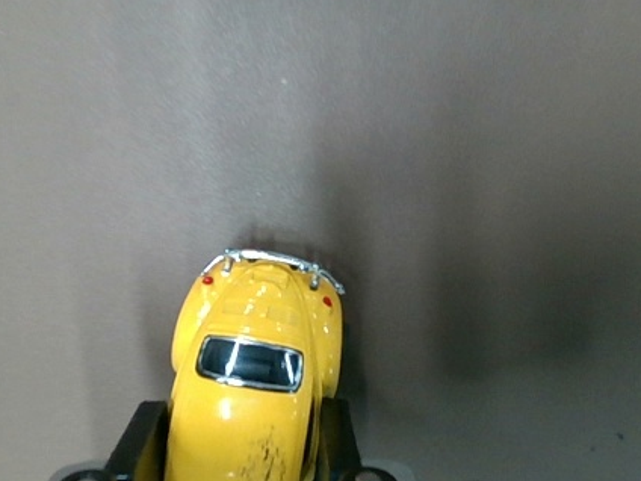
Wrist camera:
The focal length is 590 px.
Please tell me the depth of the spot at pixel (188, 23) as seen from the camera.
0.168 meters
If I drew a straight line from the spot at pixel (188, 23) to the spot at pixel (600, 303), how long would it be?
0.148 meters
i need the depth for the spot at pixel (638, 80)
0.168 meters
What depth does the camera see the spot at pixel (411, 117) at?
0.171 meters
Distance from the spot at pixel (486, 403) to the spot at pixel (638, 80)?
0.104 meters
